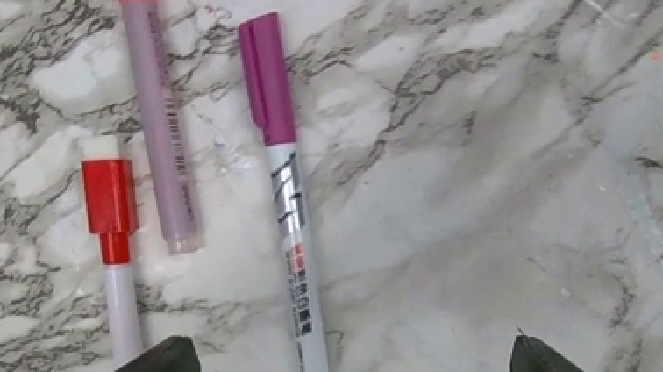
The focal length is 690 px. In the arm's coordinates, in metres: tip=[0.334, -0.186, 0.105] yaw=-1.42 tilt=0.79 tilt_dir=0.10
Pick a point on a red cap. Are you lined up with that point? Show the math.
Red cap: at (114, 250)
Spot straight below the gripper: (352, 300)
Offset right in the picture: about -0.077 m
Offset up in the picture: about 0.019 m
Picture right, in the arm's axes = (cos(yaw), sin(yaw)) = (cos(-1.42), sin(-1.42)) = (0.150, -0.989)
Picture up, in the arm's axes = (-sin(yaw), cos(yaw)) = (0.989, 0.150)
Move = offset right * picture right + offset up * picture up = -0.077 * (0.150, -0.989) + 0.019 * (0.989, 0.150) = (0.007, 0.079) m
Goal = tip + move = (0.334, -0.186) + (0.007, 0.079) = (0.341, -0.107) m
Length of the move = sqrt(0.007^2 + 0.079^2) = 0.079 m
Lined up (within 0.02 m)? 0.079 >= 0.02, so no
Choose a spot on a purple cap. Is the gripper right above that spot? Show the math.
Purple cap: at (270, 85)
Spot straight below the gripper: (352, 300)
Offset right in the picture: about -0.026 m
Offset up in the picture: about 0.070 m
Picture right, in the arm's axes = (cos(yaw), sin(yaw)) = (cos(-1.42), sin(-1.42)) = (0.150, -0.989)
Picture up, in the arm's axes = (-sin(yaw), cos(yaw)) = (0.989, 0.150)
Move = offset right * picture right + offset up * picture up = -0.026 * (0.150, -0.989) + 0.070 * (0.989, 0.150) = (0.065, 0.036) m
Goal = tip + move = (0.334, -0.186) + (0.065, 0.036) = (0.399, -0.150) m
Length of the move = sqrt(0.065^2 + 0.036^2) = 0.074 m
Lined up (within 0.02 m)? 0.074 >= 0.02, so no
